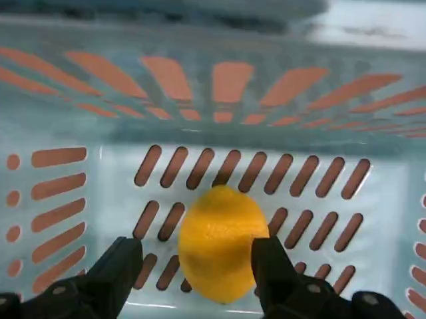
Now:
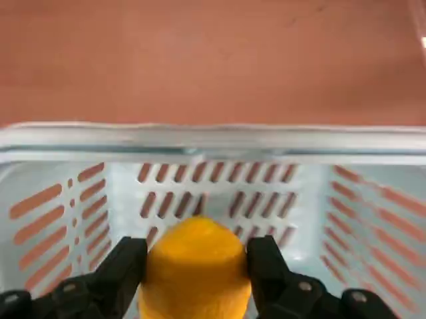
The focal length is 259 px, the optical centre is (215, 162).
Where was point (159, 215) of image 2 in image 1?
[160, 237]
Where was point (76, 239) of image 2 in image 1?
[14, 262]
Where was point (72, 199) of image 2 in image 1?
[16, 189]
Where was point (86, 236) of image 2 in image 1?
[36, 259]
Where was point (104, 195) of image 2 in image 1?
[81, 198]
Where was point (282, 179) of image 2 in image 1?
[343, 192]
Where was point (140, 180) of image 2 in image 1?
[137, 181]
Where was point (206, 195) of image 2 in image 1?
hidden
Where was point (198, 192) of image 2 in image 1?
hidden
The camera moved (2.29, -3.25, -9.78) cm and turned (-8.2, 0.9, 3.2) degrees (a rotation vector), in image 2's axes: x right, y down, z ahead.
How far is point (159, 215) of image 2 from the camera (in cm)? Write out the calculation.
In image 1: (160, 237)
Lens distortion: small
Corrected for the turn = (160, 237) rotated by (8.2, -0.9, -3.2) degrees = (161, 201)
Shift in y = 201 − 215 = -14 px
Pixels from centre = 201 − 162 = 39 px
Depth = (focal length × move down − pixels from centre × move ahead) / shift = (259 × (-3.25) − 39 × (-9.78)) / (-14) = (-841.75 − (-381.42)) / (-14) = -460.33 / (-14) = 32.9 cm
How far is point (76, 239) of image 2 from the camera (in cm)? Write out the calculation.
In image 1: (14, 262)
Lens distortion: small
Corrected for the turn = (14, 262) rotated by (8.2, -0.9, -3.2) degrees = (22, 233)
Shift in x = 22 − 76 = -54 px
Pixels from centre = 22 − 215 = -193 px
Depth = (focal length × move right − pixels from centre × move ahead) / shift = (259 × 2.29 − (-193) × (-9.78)) / (-54) = (593.11 − 1887.54) / (-54) = -1294.43 / (-54) = 24.0 cm
